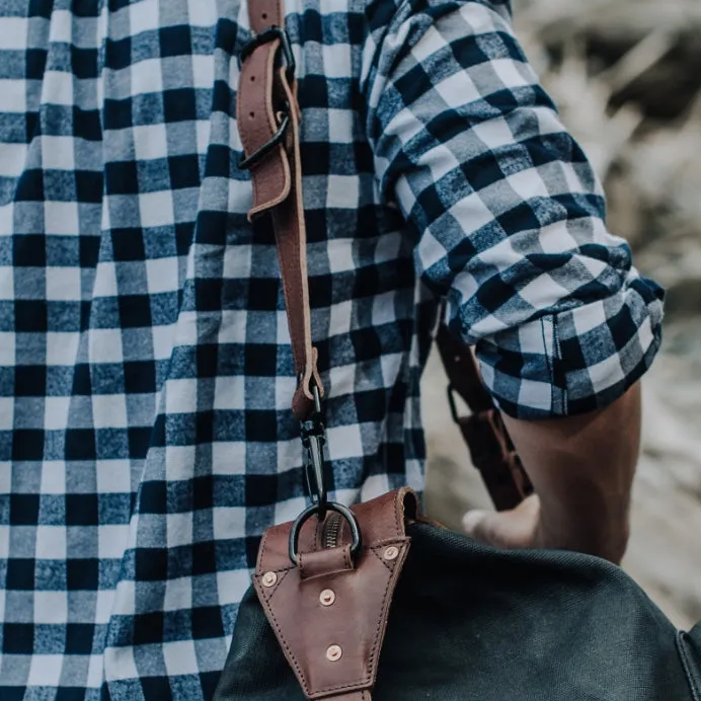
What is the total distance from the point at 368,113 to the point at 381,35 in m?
0.07

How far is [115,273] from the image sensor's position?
3.44 ft

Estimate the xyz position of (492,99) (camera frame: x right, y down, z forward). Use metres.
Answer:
(0.12, -0.21, 0.99)

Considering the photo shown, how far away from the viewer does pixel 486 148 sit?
99 centimetres

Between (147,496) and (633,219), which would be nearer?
(147,496)

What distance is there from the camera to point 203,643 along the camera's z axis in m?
1.05

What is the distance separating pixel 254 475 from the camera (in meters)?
1.05

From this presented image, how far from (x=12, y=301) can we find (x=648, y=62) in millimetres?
6245

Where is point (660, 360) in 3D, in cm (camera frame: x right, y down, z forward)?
(132, 4, 508)

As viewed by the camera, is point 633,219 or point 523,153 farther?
point 633,219

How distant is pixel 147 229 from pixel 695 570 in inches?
85.7

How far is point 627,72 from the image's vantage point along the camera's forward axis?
6708 millimetres

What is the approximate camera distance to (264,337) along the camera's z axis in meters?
1.05

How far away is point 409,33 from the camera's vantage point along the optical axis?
996 millimetres

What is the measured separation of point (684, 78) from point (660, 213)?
1.68 m

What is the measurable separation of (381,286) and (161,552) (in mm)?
314

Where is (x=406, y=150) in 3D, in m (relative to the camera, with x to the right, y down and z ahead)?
(0.05, -0.17, 0.99)

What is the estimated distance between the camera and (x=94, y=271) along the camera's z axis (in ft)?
3.50

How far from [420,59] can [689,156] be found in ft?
17.6

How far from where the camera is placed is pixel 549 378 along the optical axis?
102cm
